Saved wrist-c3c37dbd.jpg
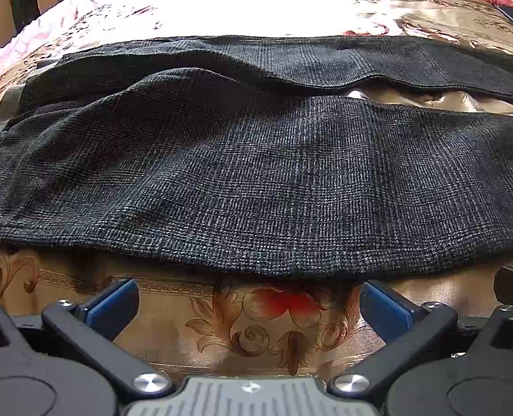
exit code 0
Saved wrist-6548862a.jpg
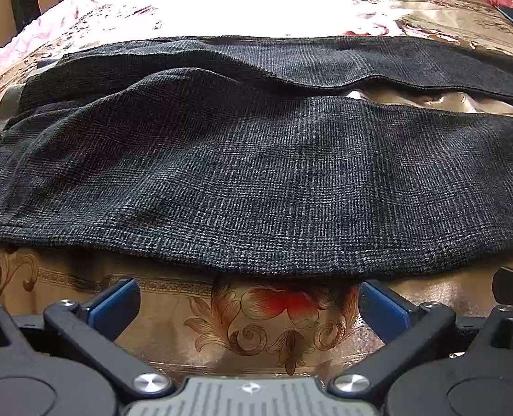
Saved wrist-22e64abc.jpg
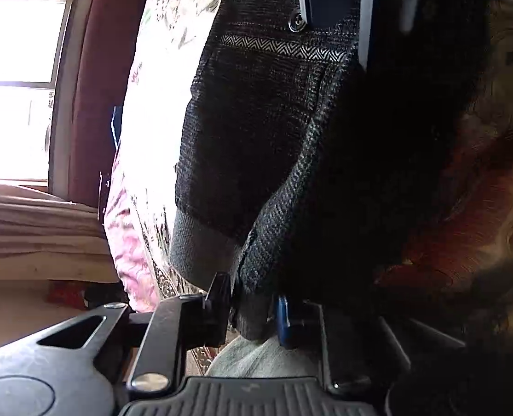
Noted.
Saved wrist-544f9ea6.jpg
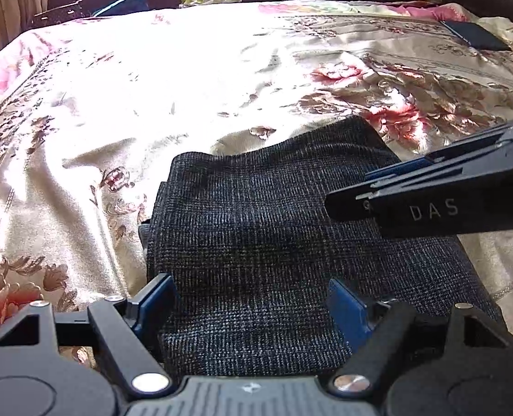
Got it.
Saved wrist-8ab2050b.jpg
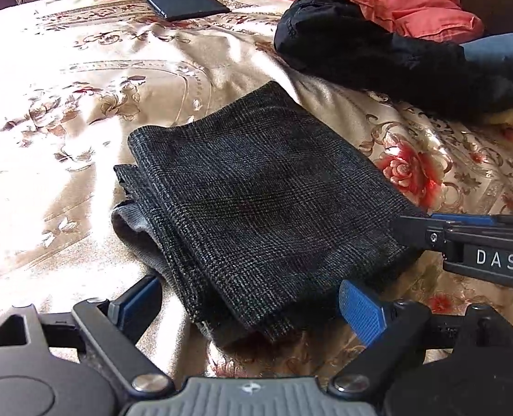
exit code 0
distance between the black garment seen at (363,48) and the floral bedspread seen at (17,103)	493 millimeters.
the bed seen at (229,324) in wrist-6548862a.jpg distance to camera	166 millimeters.
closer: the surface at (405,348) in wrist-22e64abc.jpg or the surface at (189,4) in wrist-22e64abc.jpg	The surface at (405,348) in wrist-22e64abc.jpg.
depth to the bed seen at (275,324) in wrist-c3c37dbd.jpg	168 millimeters.
